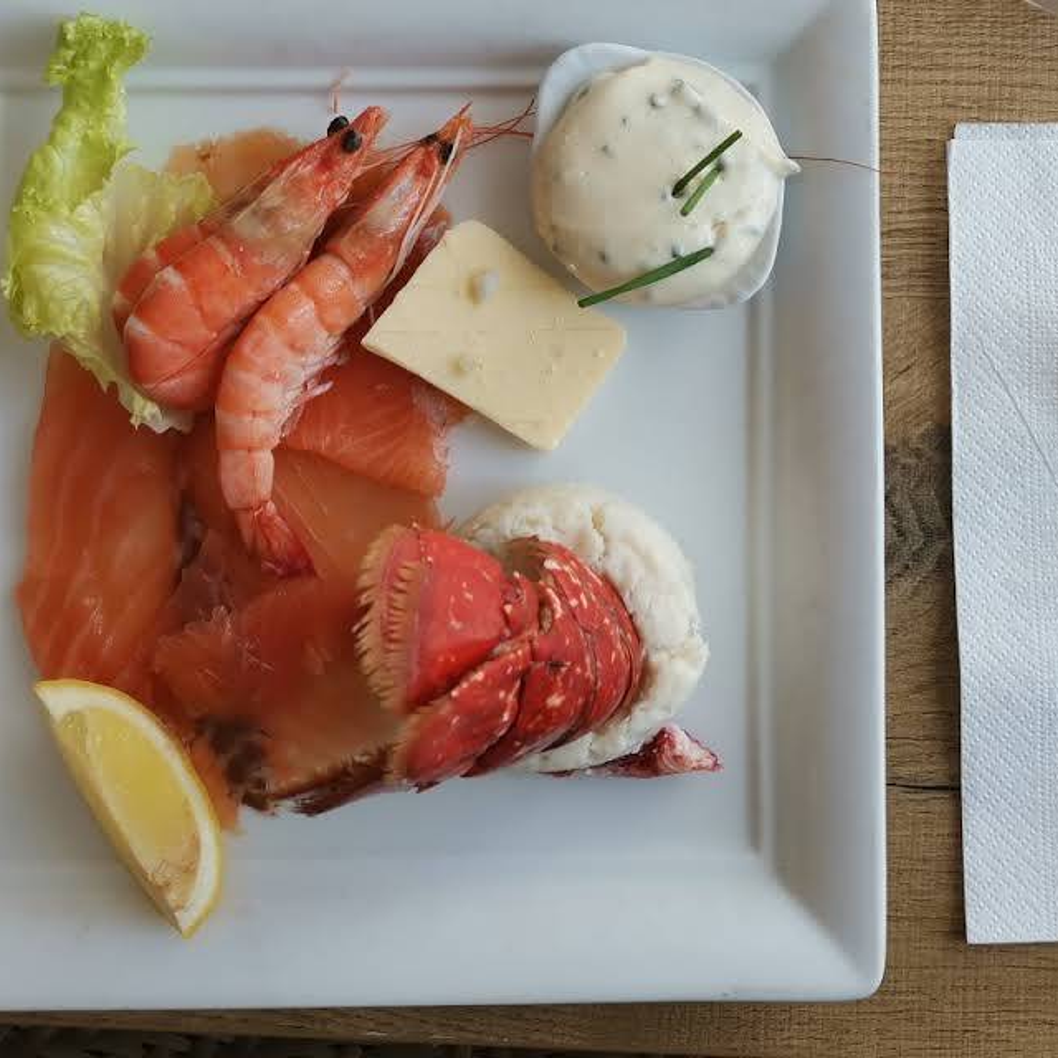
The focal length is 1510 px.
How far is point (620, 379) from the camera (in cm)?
37.4
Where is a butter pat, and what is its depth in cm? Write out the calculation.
Position in the image: (498, 336)
Edge pixels: (409, 283), (594, 389)
Size in the image = sqrt((594 - 409)^2 + (389 - 283)^2) = 213 px
Real size: about 5.1 cm
Depth = focal length * real size / size in the image = 1510 * 5.1 / 213 = 36.2 cm
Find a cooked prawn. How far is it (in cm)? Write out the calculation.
Position in the image: (318, 336)
Edge pixels: (228, 505), (463, 111)
Size in the image = sqrt((463 - 228)^2 + (505 - 111)^2) = 459 px
Real size: about 10.9 cm
Depth = focal length * real size / size in the image = 1510 * 10.9 / 459 = 35.9 cm
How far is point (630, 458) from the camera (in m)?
0.374
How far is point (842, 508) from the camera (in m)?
0.362
